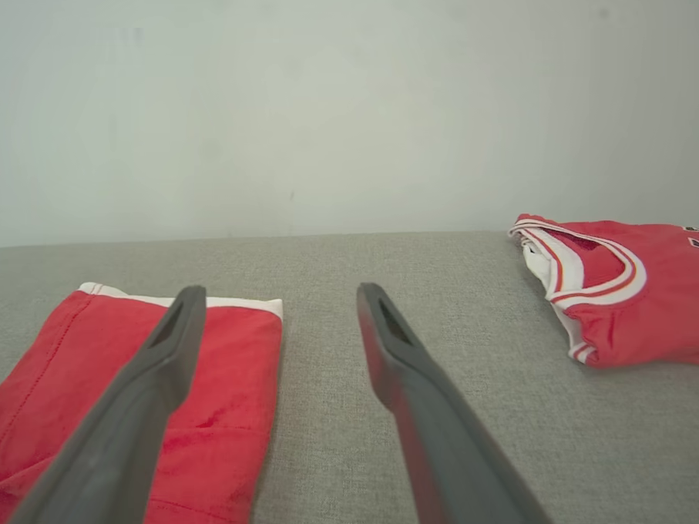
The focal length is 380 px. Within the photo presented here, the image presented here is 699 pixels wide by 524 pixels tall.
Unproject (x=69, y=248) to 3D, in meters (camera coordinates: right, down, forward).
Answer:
(-0.382, -0.020, 0.466)

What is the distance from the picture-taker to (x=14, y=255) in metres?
0.462

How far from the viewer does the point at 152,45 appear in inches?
19.65

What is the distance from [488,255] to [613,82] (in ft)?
0.995

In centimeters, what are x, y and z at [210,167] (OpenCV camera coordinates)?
(-21.9, -15.0, 57.7)

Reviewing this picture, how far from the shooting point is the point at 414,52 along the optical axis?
1.643ft

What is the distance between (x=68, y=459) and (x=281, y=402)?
197 mm

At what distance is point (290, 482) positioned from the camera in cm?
19.7

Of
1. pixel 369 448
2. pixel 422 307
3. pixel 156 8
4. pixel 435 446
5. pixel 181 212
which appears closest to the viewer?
pixel 435 446

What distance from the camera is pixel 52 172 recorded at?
23.12 inches

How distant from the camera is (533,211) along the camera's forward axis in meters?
0.592

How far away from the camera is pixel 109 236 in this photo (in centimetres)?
64.0

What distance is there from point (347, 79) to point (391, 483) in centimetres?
48.1

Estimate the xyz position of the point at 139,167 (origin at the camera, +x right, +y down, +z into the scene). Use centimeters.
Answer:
(-34.2, -15.6, 58.0)

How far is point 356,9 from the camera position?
18.91 inches

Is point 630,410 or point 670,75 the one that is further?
point 670,75

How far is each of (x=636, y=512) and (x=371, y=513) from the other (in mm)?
128

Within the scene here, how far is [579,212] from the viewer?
58.9cm

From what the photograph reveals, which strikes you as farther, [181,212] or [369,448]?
[181,212]

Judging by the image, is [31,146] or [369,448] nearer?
[369,448]

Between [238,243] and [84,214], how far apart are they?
389 millimetres

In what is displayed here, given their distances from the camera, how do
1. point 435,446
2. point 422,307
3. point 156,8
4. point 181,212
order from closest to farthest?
point 435,446, point 422,307, point 156,8, point 181,212

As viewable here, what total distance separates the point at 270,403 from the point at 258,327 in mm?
54
